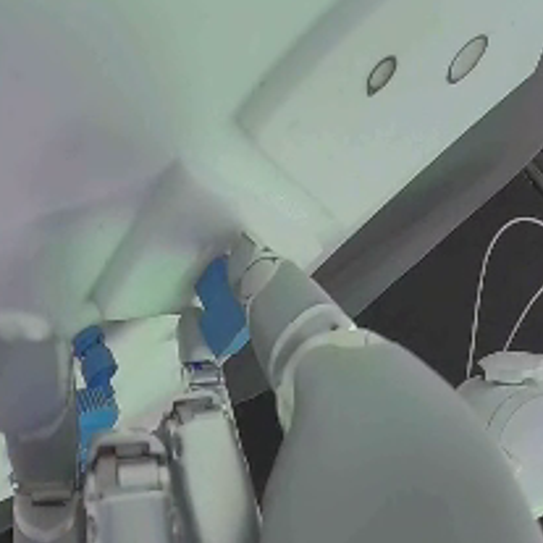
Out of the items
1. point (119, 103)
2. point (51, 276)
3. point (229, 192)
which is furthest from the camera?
point (229, 192)

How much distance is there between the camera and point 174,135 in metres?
0.090

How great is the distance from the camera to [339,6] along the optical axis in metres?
0.088

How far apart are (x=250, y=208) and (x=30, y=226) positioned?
0.075 metres

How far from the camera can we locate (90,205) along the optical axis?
87 mm

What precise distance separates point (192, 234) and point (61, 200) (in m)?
0.046

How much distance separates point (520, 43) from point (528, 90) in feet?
0.411

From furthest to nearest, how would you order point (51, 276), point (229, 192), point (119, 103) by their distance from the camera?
point (229, 192) → point (51, 276) → point (119, 103)

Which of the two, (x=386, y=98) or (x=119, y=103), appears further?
(x=386, y=98)

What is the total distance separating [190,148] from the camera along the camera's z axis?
9.7 cm

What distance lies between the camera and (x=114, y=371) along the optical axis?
0.418 feet

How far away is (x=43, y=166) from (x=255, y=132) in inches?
2.19

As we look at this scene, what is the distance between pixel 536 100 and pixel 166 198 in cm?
34.6

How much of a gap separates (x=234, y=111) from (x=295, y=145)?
24 millimetres

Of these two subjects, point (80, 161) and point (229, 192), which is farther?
point (229, 192)

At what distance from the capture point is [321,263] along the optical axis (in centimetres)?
25.8

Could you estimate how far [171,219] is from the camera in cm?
10.4

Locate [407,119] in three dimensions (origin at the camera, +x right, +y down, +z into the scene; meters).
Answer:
(0.057, -0.055, 0.145)

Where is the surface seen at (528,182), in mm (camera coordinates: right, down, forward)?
(499, -171, 598)

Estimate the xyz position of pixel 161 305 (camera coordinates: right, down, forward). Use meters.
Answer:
(-0.043, 0.009, 0.134)

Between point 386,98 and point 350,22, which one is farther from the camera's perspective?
point 386,98

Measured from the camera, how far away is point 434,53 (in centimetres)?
11.5

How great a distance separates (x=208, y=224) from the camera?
0.389ft
